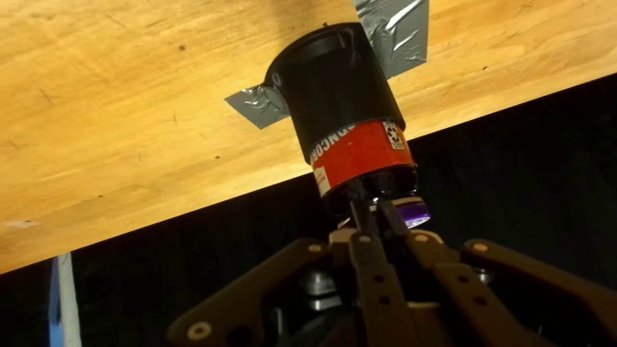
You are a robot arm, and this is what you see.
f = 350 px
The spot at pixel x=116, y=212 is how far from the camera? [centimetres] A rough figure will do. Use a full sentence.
The z-distance from the camera to the spot at pixel x=116, y=212 is 44 cm.
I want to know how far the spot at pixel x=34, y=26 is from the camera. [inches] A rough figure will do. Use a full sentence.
The distance from the camera to the spot at pixel x=34, y=26 is 7 in.
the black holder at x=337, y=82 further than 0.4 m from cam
No.
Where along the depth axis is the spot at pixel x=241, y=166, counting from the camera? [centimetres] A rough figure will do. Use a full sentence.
The depth of the spot at pixel x=241, y=166 is 42 cm.
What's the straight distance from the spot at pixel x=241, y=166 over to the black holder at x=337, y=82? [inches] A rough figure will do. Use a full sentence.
A string stretched from the spot at pixel x=241, y=166 to the black holder at x=337, y=82 would measure 8 in.
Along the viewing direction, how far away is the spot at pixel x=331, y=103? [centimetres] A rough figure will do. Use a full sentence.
The spot at pixel x=331, y=103 lies at roughly 24 cm from the camera.
